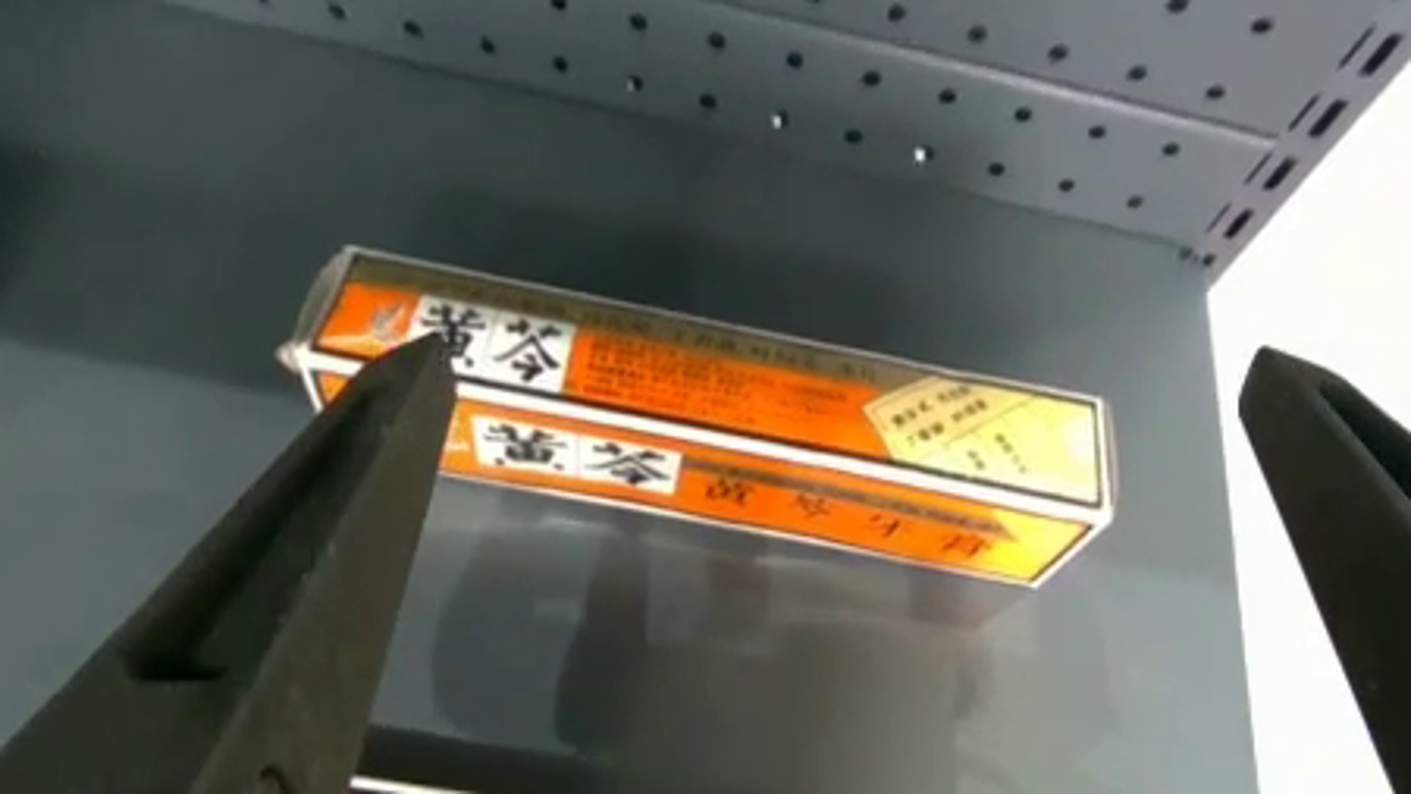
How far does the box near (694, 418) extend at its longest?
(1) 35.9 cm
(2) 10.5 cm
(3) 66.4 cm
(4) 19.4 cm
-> (4) 19.4 cm
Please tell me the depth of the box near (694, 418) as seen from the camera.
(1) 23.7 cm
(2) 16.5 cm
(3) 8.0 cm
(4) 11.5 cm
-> (1) 23.7 cm
